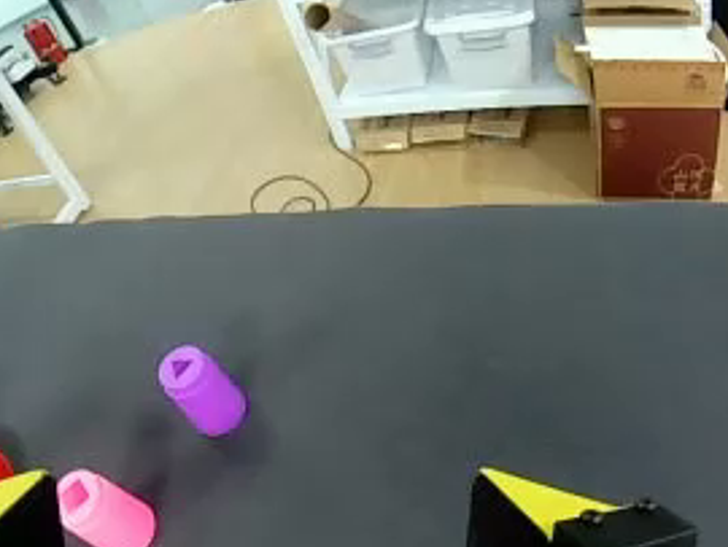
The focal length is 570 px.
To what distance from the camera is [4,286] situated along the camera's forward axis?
1.715ft

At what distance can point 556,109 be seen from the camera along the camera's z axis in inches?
68.72

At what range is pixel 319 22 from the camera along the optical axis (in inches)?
64.15

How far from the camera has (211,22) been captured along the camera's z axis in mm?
3264

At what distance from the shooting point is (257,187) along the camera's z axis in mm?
1879

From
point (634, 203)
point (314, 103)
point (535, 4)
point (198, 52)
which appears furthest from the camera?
point (198, 52)

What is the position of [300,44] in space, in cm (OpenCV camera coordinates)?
(-17.4, -68.5, 160.1)

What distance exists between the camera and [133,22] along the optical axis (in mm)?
3815

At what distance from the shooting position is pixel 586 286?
33.8 centimetres

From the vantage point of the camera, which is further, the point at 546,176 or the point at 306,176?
the point at 306,176

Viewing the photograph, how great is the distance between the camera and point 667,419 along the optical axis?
26.8 centimetres

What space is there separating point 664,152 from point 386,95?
865mm

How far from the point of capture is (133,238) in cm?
50.6

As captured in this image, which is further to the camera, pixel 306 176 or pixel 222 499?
pixel 306 176

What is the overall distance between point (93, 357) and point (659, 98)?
1260 millimetres

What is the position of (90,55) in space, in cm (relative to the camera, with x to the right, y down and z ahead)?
(-201.4, -167.8, 372.9)

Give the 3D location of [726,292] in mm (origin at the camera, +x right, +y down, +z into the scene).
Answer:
(228, 11, 304)

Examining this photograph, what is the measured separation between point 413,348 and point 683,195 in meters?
1.265

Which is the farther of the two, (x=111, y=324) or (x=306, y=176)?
(x=306, y=176)

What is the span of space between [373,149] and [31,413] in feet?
5.116

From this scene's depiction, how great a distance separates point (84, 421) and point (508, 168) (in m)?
1.459

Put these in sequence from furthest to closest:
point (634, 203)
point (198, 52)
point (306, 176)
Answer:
1. point (198, 52)
2. point (306, 176)
3. point (634, 203)

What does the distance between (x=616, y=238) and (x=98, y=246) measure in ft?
1.500
